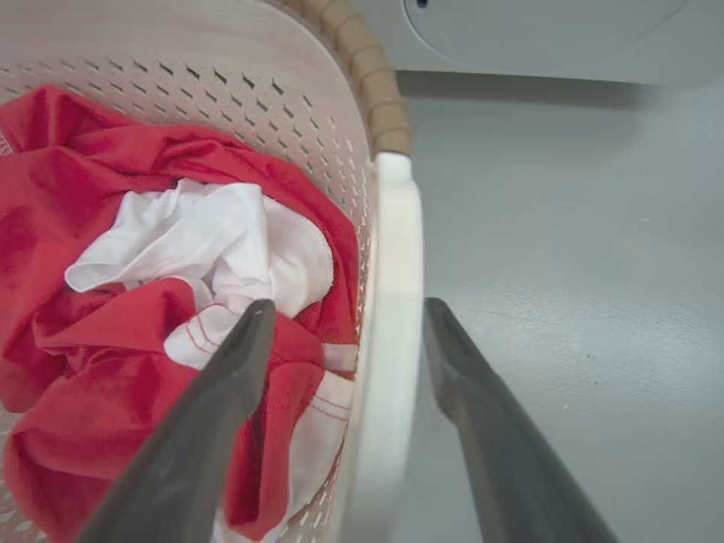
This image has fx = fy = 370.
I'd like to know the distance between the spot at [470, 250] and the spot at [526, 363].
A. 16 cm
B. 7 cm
B. 7 cm
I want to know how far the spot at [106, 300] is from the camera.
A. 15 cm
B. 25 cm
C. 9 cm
A. 15 cm
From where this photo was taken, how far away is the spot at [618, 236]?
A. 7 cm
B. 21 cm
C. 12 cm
B. 21 cm
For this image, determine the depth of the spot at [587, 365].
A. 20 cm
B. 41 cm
A. 20 cm
